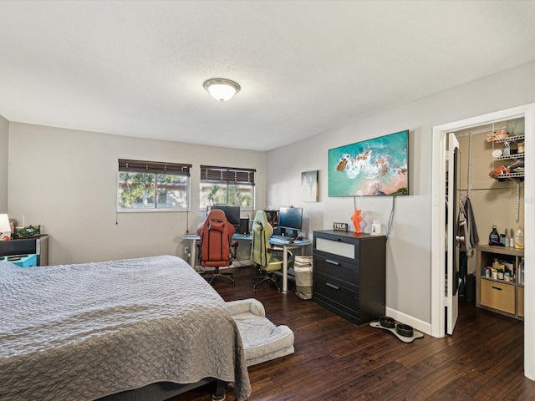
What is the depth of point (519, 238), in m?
3.240
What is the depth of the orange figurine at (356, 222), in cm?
334.0
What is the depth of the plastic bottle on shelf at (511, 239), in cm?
331.6
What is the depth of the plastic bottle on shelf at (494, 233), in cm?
345.9
